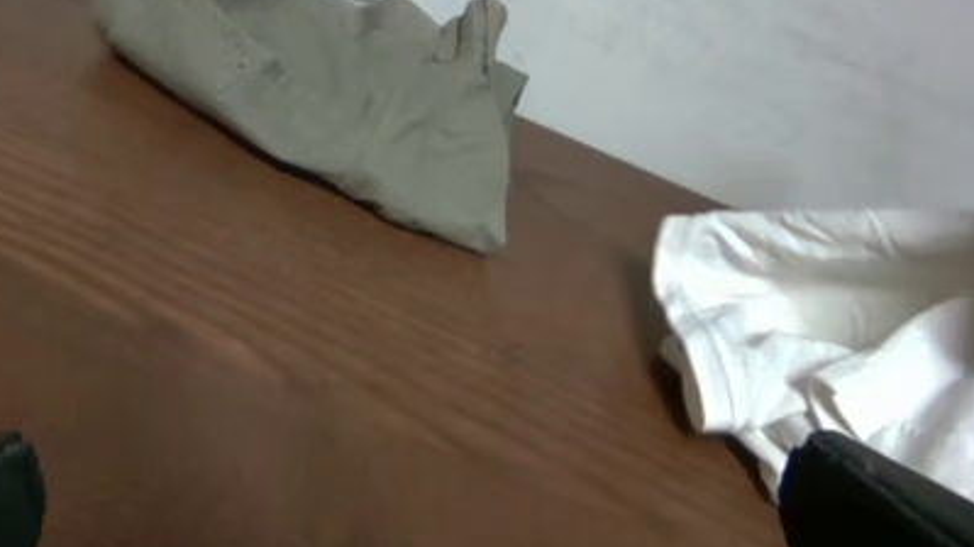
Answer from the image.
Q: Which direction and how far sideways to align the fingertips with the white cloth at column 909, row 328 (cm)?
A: 23.5 cm to the right.
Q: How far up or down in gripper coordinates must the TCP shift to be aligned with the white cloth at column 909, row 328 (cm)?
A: 15.1 cm down.
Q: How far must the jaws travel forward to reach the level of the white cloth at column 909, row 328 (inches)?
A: 9.4 in.
